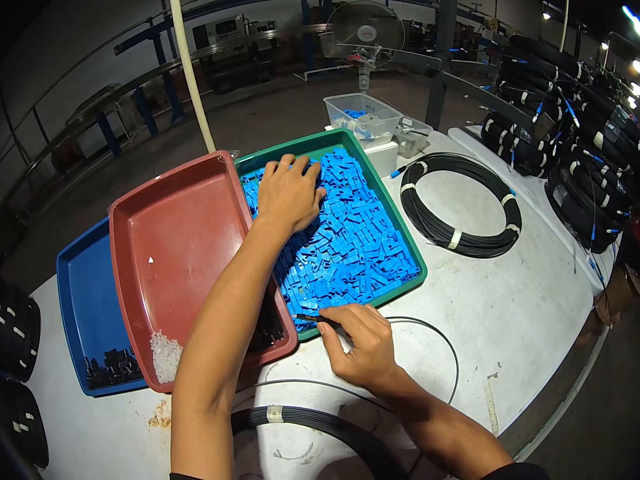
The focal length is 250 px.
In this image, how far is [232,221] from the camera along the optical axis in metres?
0.407

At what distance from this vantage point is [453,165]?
53.0 centimetres

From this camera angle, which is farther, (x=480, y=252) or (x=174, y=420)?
(x=480, y=252)

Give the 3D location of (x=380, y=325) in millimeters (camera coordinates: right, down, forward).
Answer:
(68, 97, 261)

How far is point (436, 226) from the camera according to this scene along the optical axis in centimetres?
42.2

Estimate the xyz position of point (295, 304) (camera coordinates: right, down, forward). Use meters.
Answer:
(-0.037, 0.096, 0.358)

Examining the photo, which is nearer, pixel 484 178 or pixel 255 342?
pixel 255 342

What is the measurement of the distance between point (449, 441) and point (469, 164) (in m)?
0.592

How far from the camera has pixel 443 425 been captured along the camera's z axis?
0.203 meters

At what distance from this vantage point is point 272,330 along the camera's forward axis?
1.143ft

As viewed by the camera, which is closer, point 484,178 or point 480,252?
point 480,252

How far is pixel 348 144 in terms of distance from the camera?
447 mm

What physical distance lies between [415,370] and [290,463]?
22.8 cm

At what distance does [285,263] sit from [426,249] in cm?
26.1

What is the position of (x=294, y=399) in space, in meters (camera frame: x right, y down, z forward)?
(-0.038, 0.226, 0.295)

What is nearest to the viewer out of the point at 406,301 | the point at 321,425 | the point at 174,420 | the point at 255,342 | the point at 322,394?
the point at 174,420

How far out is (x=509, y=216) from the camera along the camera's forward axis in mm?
438

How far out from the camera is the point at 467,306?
35.1cm

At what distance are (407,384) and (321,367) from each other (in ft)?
0.420

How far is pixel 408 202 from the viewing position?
46.8 centimetres

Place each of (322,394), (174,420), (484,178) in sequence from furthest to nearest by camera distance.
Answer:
(484,178)
(322,394)
(174,420)

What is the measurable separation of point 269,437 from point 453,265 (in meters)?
0.419

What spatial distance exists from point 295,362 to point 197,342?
0.574 ft
